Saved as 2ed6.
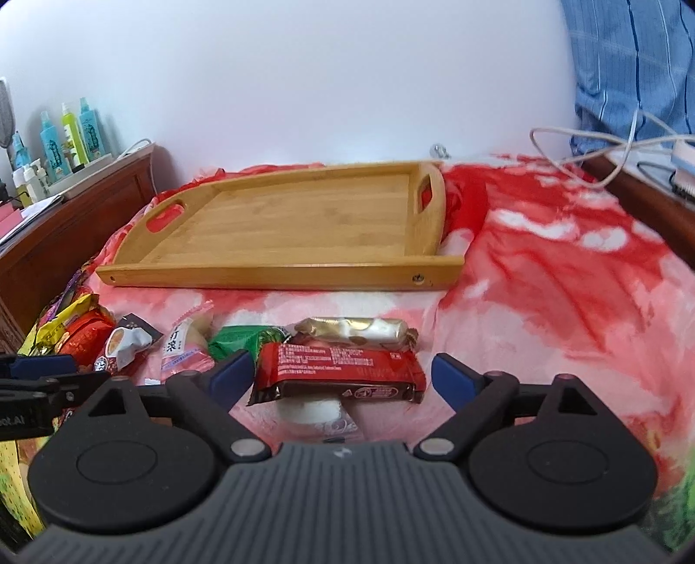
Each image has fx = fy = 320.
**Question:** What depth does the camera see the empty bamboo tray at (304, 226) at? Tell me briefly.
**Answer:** Maybe 12.6 inches.

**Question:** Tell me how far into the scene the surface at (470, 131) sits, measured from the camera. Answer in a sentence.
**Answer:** The depth is 21.9 inches.

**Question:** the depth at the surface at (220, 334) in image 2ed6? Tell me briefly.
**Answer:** About 7.5 inches from the camera.

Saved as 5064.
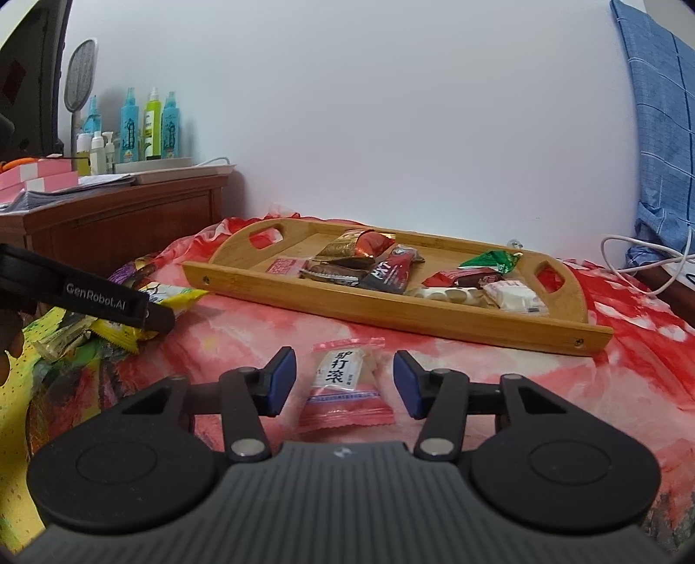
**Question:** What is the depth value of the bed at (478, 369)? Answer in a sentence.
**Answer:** The camera is 7.5 inches from the bed at (478, 369).

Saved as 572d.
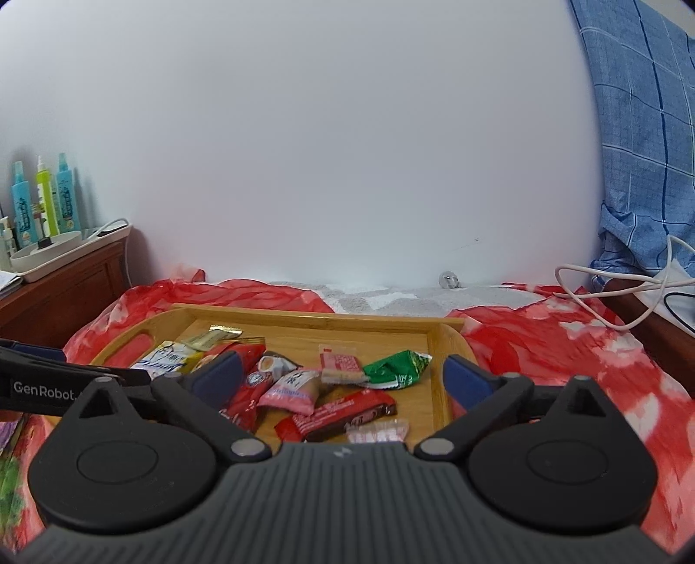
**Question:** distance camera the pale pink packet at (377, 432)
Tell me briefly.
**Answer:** Approximately 7.8 inches.

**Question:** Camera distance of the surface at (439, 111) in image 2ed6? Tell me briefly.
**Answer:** Somewhere near 21.5 inches.

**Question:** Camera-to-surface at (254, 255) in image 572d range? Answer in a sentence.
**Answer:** It's about 23.2 inches away.

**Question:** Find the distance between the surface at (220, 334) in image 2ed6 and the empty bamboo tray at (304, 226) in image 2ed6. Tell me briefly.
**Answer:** Roughly 6.3 inches in a straight line.

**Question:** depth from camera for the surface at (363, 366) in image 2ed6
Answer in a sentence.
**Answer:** The surface at (363, 366) in image 2ed6 sits about 6.1 inches away.

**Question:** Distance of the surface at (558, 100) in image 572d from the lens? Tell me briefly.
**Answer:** Close to 16.1 inches.

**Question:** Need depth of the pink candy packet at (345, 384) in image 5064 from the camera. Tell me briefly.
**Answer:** Depth: 6.1 inches.

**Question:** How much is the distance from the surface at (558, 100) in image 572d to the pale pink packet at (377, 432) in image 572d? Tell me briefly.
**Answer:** Just about 22.8 inches.

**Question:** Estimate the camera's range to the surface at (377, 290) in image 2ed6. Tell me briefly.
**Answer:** Around 9.0 inches.

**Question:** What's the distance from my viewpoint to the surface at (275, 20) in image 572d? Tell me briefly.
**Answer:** Maybe 16.4 inches.

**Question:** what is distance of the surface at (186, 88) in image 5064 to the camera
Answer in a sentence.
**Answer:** The depth is 26.4 inches.

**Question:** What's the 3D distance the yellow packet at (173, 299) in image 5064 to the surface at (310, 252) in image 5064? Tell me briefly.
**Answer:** Roughly 7.9 inches.

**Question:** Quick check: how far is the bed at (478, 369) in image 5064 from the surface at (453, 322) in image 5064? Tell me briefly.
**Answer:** Roughly 1.5 inches in a straight line.

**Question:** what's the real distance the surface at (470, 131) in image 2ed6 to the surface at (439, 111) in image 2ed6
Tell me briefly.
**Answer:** Close to 2.8 inches.

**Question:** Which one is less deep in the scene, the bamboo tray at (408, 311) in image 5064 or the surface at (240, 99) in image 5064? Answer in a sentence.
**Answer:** The bamboo tray at (408, 311) in image 5064 is closer.

